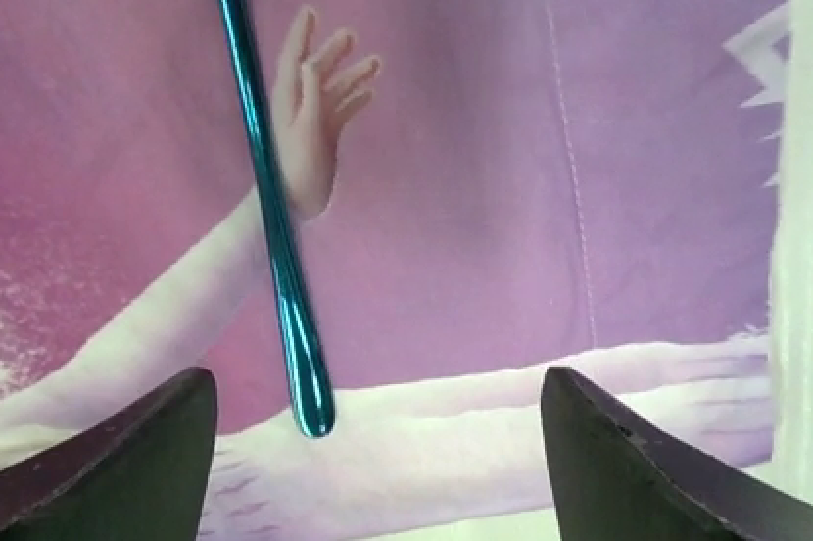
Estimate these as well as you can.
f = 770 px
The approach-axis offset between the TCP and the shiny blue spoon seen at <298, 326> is 3 centimetres.
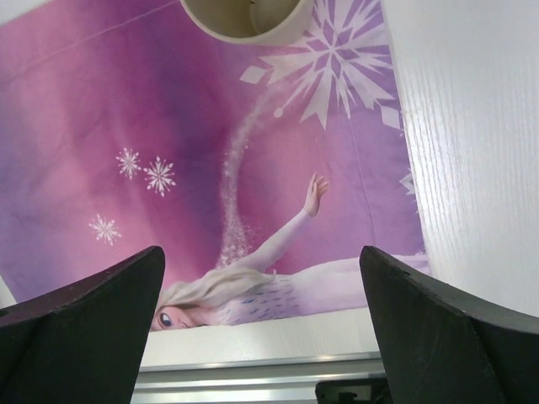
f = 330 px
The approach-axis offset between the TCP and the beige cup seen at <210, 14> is 16 centimetres.
